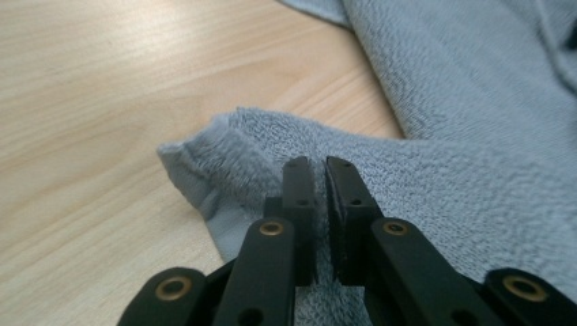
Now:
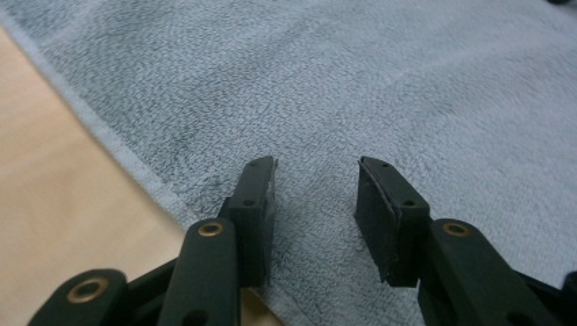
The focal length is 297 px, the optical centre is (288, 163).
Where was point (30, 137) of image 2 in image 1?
[170, 70]
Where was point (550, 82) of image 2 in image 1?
out of view
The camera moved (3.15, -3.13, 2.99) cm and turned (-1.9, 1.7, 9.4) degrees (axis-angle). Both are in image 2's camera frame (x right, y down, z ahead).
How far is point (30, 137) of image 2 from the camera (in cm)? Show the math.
Same point in image 1: (170, 70)
Lens distortion: small
With the camera's turn undone = (170, 70) rotated by (1.9, -1.7, -9.4) degrees = (144, 80)
Shift in x = 144 − 30 = 114 px
Pixels from centre = 144 − 288 = -144 px
Depth = (focal length × move right − pixels from centre × move ahead) / shift = (297 × 3.15 − (-144) × 2.99) / 114 = (935.55 − (-430.56)) / 114 = 1366.11 / 114 = 12.0 cm
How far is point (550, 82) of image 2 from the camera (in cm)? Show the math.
Same point in image 1: out of view, so can't triangulate
Estimated depth ≈ 19.2 cm
